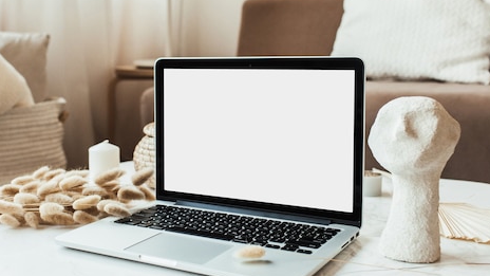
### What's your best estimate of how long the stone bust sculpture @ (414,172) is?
0.20 m

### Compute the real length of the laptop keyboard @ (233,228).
0.28 m

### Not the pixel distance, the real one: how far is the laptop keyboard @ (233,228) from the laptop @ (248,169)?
0.10 m

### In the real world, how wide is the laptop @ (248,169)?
0.34 m

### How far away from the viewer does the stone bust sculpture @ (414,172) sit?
1.16 m

